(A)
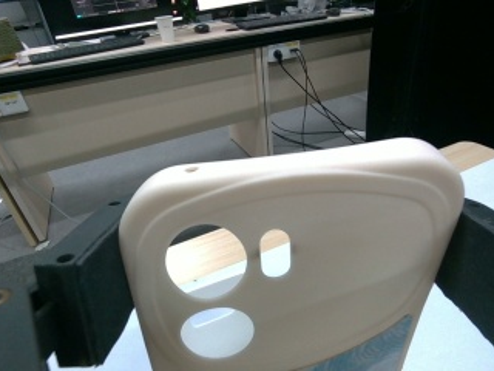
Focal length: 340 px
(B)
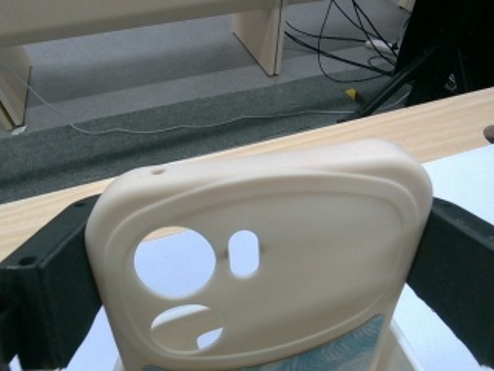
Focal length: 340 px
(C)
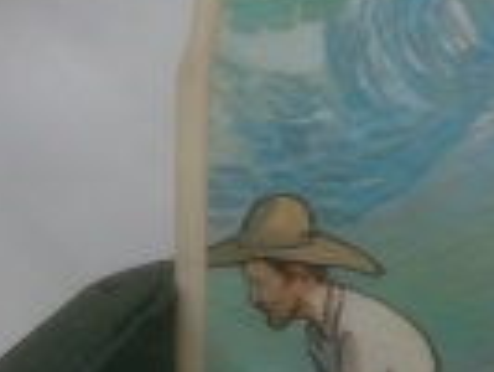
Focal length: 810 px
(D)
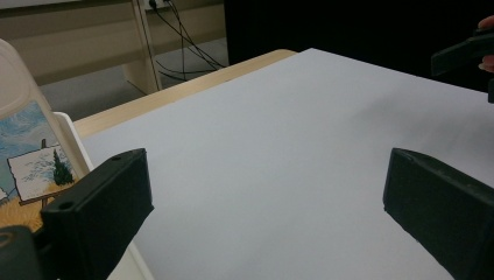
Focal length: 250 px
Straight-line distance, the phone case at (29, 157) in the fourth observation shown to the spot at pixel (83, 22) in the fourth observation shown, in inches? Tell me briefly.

About 56.4in.

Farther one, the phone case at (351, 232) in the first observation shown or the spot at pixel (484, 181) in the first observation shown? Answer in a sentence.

The spot at pixel (484, 181) in the first observation shown, it's more distant.

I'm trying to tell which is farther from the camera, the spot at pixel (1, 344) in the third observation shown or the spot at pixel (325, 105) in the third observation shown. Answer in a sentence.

The spot at pixel (1, 344) in the third observation shown is more distant.

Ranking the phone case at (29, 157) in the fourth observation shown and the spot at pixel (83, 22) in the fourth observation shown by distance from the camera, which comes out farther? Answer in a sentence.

The more distant is the spot at pixel (83, 22) in the fourth observation shown.

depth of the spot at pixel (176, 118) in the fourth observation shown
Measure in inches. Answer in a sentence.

I'd say 15.3in.

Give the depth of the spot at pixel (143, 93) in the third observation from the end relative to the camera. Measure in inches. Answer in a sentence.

The spot at pixel (143, 93) in the third observation from the end sits about 61.9in away.

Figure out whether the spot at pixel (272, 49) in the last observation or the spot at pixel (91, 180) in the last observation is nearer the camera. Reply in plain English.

The spot at pixel (91, 180) in the last observation, I think.

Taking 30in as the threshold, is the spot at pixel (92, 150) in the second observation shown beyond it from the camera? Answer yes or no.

yes

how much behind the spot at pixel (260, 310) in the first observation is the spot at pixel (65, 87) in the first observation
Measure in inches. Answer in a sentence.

The spot at pixel (65, 87) in the first observation is farther by 50.1in.

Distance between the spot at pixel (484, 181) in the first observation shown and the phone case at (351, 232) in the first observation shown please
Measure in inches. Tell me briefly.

Estimated: 21.4in.

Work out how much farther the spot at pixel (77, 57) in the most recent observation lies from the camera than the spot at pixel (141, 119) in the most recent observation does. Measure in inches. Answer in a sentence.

The gap is 38.3in.

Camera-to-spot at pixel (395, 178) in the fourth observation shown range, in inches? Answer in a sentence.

The camera is 3.5in from the spot at pixel (395, 178) in the fourth observation shown.

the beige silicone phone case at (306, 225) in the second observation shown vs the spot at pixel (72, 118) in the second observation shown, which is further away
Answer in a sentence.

The spot at pixel (72, 118) in the second observation shown is further.

